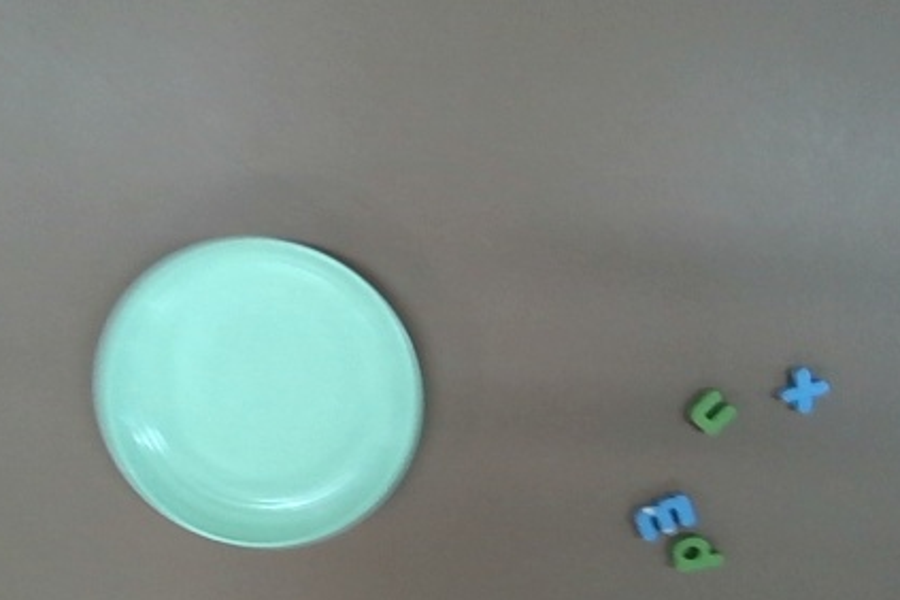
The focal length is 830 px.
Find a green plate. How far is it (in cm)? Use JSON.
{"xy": [258, 394], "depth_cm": 53.5}
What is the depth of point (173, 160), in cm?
50.3
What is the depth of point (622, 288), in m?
0.523
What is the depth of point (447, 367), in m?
0.535
